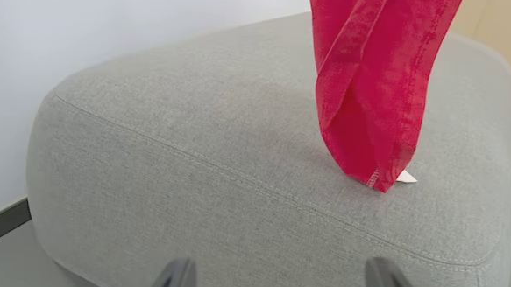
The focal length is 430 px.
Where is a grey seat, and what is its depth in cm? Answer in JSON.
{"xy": [182, 168], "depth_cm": 41.5}
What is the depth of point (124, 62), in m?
0.514
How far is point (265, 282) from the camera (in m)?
0.406
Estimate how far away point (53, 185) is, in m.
0.481
